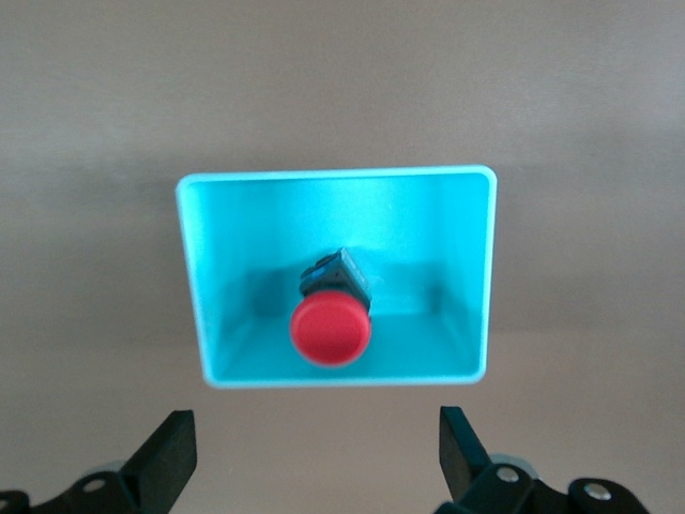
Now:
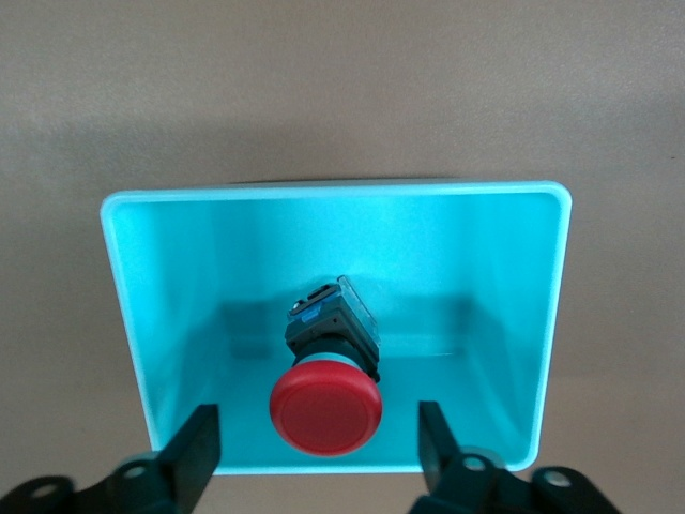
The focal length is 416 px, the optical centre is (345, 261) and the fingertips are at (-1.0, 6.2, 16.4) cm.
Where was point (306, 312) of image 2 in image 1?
[315, 271]
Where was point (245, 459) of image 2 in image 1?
[267, 375]
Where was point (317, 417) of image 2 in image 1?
[323, 333]
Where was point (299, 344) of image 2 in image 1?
[310, 291]
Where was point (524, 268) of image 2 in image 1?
[471, 231]
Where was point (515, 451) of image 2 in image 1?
[470, 367]
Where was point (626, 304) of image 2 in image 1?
[565, 272]
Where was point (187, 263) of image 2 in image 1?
[227, 234]
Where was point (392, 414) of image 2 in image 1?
[380, 351]
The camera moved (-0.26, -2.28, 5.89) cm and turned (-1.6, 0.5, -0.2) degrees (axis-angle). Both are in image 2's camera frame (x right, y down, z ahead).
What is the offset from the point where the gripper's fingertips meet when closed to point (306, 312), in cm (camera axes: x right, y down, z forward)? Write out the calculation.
Same point in image 1: (315, 271)
Lens distortion: small
With the camera's turn undone = (315, 271) rotated by (1.6, -0.5, 0.2) degrees = (311, 259)
Shift in y = 259 - 312 = -53 px
Pixels from centre = 259 - 261 = -2 px
Depth = (focal length * move down - pixels from centre * move ahead) / shift = (416 * (-2.28) - (-2) * 5.89) / (-53) = (-948.48 - (-11.78)) / (-53) = -936.7 / (-53) = 17.7 cm
Right of the camera = (x - centre x) * depth / focal length = (306 - 345) * 17.7 / 416 = -1.7 cm
Down from the camera = (y - centre y) * depth / focal length = (312 - 261) * 17.7 / 416 = 2.2 cm
From the fingertips = (right, down, depth) - fingertips = (-1.7, 2.2, 17.7) - (-1.0, 6.2, 16.4) = (-0.7, -4.0, 1.3) cm
Would closing now pinch that exact spot? no
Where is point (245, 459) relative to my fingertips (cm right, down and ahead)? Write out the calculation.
Same point in image 1: (267, 375)
Lens distortion: small
With the camera's turn undone = (267, 375) rotated by (1.6, -0.5, 0.2) degrees = (263, 363)
Shift in y = 363 - 459 = -96 px
Pixels from centre = 363 - 261 = 102 px
Depth = (focal length * move down - pixels from centre * move ahead) / shift = (416 * (-2.28) - 102 * 5.89) / (-96) = (-948.48 - 600.78) / (-96) = -1549.26 / (-96) = 16.1 cm
Right of the camera = (x - centre x) * depth / focal length = (245 - 345) * 16.1 / 416 = -3.9 cm
Down from the camera = (y - centre y) * depth / focal length = (459 - 261) * 16.1 / 416 = 7.7 cm
From the fingertips = (right, down, depth) - fingertips = (-3.9, 7.7, 16.1) - (-1.0, 6.2, 16.4) = (-2.9, 1.5, -0.3) cm
Would closing now pinch that exact spot? maybe
